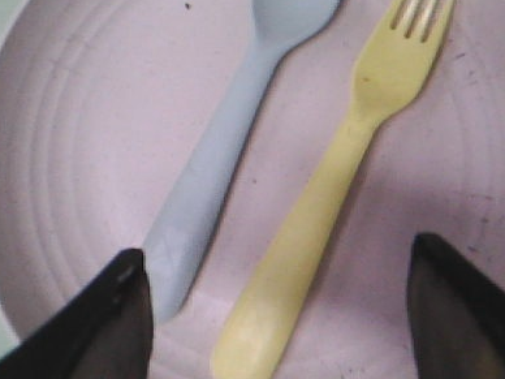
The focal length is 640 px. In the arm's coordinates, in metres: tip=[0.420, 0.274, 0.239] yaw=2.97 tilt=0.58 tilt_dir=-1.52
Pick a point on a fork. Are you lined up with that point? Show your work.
Fork: pixel (328, 209)
Where the gripper would land: (332, 270)
Error right in the picture ≈ 0.001 m
Error up in the picture ≈ 0.020 m
Picture right, in the arm's axes = (cos(yaw), sin(yaw)) = (cos(2.97), sin(2.97)) = (-0.985, 0.171)
Picture up, in the arm's axes = (-sin(yaw), cos(yaw)) = (-0.171, -0.985)
Move = error right × picture right + error up × picture up = 0.001 × (-0.985, 0.171) + 0.020 × (-0.171, -0.985) = (-0.004, -0.020) m
Target = tip + move = (0.420, 0.274) + (-0.004, -0.020) = (0.416, 0.254) m
Length of the move = √((-0.004)² + (-0.020)²) = 0.02040 m
Lined up (within 0.02 m)? 0.02040 ≥ 0.02, so no
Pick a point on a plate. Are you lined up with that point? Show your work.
Plate: pixel (69, 143)
Where the gripper would land: (332, 270)
Error right in the picture ≈ -0.093 m
Error up in the picture ≈ 0.047 m
Picture right, in the arm's axes = (cos(yaw), sin(yaw)) = (cos(2.97), sin(2.97)) = (-0.985, 0.171)
Picture up, in the arm's axes = (-sin(yaw), cos(yaw)) = (-0.171, -0.985)
Move = error right × picture right + error up × picture up = -0.093 × (-0.985, 0.171) + 0.047 × (-0.171, -0.985) = (0.084, -0.062) m
Target = tip + move = (0.420, 0.274) + (0.084, -0.062) = (0.504, 0.212) m
Length of the move = √(0.084² + (-0.062)²) = 0.104 m
Lined up (within 0.02 m)? 0.104 ≥ 0.02, so no
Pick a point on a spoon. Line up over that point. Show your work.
Spoon: pixel (238, 116)
Where the gripper would land: (332, 270)
Error right in the picture ≈ -0.031 m
Error up in the picture ≈ 0.054 m
Picture right, in the arm's axes = (cos(yaw), sin(yaw)) = (cos(2.97), sin(2.97)) = (-0.985, 0.171)
Picture up, in the arm's axes = (-sin(yaw), cos(yaw)) = (-0.171, -0.985)
Move = error right × picture right + error up × picture up = -0.031 × (-0.985, 0.171) + 0.054 × (-0.171, -0.985) = (0.021, -0.058) m
Target = tip + move = (0.420, 0.274) + (0.021, -0.058) = (0.441, 0.216) m
Length of the move = √(0.021² + (-0.058)²) = 0.062 m
Lined up to begin with (within 0.02 m)? 0.062 ≥ 0.02, so no
